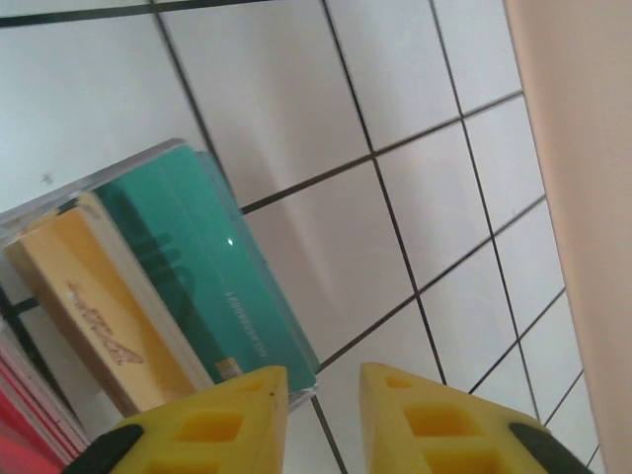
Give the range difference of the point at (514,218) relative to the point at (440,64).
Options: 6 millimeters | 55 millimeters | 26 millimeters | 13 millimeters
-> 55 millimeters
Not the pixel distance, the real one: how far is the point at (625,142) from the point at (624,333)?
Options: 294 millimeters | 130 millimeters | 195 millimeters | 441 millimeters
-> 195 millimeters
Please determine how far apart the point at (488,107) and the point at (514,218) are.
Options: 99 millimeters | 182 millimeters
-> 99 millimeters
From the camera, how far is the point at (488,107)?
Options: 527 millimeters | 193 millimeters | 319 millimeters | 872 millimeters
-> 319 millimeters
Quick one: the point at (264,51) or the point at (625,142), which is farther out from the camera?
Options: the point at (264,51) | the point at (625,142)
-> the point at (625,142)
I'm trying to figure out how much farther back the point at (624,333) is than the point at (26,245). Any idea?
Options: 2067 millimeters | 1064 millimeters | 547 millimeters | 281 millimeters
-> 281 millimeters
